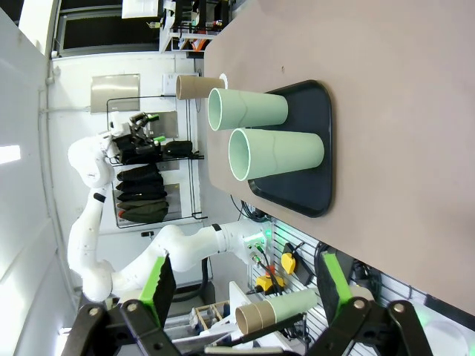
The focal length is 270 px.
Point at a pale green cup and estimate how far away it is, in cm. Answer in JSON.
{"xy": [260, 153], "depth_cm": 41.0}
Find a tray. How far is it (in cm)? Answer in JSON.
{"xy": [304, 192], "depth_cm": 54.7}
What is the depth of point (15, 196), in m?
2.450
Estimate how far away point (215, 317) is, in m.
3.183
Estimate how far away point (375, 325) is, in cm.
9.7
